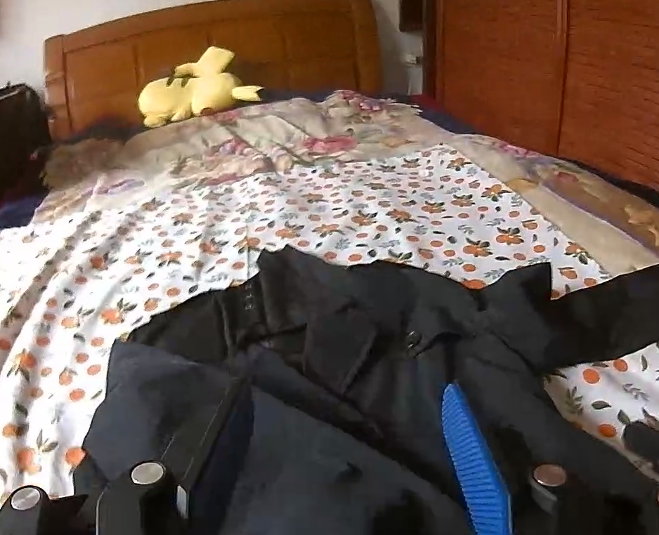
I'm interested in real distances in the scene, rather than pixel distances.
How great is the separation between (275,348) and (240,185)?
618 millimetres

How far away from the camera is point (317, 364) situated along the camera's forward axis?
45.2 cm

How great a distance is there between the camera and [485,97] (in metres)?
1.358

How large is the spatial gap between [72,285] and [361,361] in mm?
496

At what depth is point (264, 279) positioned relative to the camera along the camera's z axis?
0.585 meters

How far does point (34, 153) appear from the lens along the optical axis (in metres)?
1.319

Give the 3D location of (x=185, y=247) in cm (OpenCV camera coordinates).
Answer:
(-25.8, -3.7, 74.4)

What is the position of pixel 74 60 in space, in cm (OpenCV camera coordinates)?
(-110.7, -89.4, 147.1)

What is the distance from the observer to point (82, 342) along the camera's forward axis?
512 millimetres

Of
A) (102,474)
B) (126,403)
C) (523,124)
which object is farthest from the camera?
(523,124)

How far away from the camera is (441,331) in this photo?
0.450 metres

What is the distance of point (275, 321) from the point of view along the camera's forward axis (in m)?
0.521

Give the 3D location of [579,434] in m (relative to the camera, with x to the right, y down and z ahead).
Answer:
(0.217, 0.145, 0.312)

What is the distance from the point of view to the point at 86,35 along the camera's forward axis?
1460mm

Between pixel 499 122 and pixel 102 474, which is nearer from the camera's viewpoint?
pixel 102 474

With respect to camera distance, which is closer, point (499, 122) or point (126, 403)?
point (126, 403)

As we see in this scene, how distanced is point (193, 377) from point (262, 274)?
21.4 centimetres

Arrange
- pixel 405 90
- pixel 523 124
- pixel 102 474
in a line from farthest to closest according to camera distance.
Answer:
pixel 405 90, pixel 523 124, pixel 102 474

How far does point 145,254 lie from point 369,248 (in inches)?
15.51

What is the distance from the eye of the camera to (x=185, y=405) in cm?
37.9

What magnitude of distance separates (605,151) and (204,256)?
0.965 m

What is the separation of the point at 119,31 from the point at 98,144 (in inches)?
22.23
